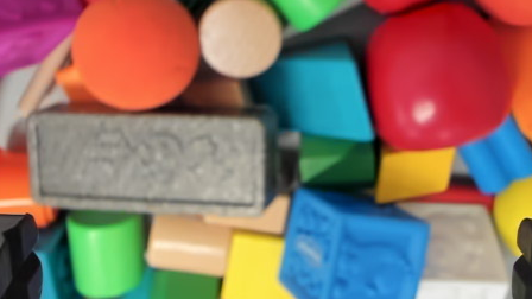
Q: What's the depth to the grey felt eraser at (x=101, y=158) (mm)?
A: The depth is 310 millimetres.
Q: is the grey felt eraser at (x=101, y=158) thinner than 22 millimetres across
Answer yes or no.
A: No.
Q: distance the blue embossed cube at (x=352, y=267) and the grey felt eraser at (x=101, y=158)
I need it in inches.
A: I get 5.5 inches.
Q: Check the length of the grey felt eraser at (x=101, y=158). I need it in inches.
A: I make the grey felt eraser at (x=101, y=158) about 5.1 inches.
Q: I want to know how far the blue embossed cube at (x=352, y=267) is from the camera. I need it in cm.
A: Roughly 29.7 centimetres.
